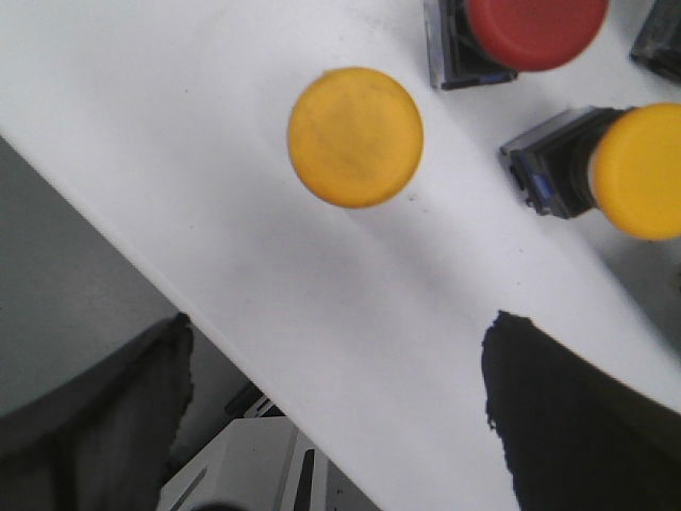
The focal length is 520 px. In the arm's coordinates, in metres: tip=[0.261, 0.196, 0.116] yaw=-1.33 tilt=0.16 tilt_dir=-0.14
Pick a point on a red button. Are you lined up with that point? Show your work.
Red button: pixel (526, 34)
Going straight down, the gripper lands at: (319, 256)
Gap right in the picture: about 0.049 m
Gap up in the picture: about 0.081 m
Picture right, in the arm's axes = (cos(yaw), sin(yaw)) = (cos(-1.33), sin(-1.33)) = (0.238, -0.971)
Picture up, in the arm's axes = (-sin(yaw), cos(yaw)) = (0.971, 0.238)
Move = gap right * picture right + gap up * picture up = 0.049 * (0.238, -0.971) + 0.081 * (0.971, 0.238) = (0.090, -0.028) m
Goal = tip + move = (0.261, 0.196) + (0.090, -0.028) = (0.351, 0.168) m
Distance to move = sqrt(0.090^2 + (-0.028)^2) = 0.094 m
Lined up (within 0.02 m)? 0.094 >= 0.02, so no
